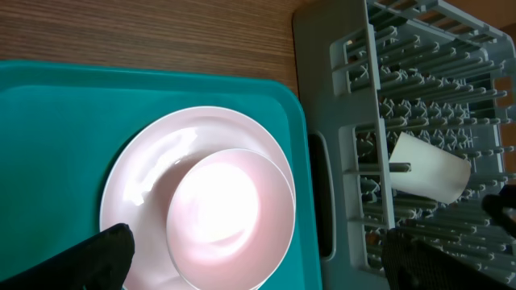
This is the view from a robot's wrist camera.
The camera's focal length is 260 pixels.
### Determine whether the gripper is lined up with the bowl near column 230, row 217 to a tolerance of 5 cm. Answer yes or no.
No.

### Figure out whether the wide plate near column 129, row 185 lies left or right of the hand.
Left.

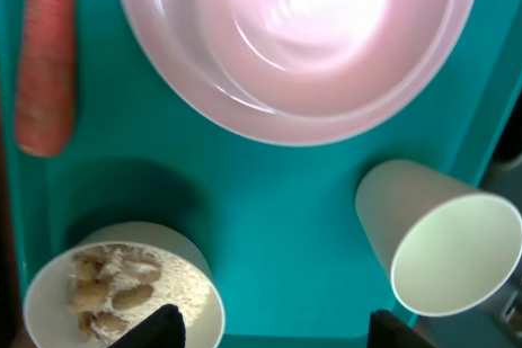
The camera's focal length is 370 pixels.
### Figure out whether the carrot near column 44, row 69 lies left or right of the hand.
Left.

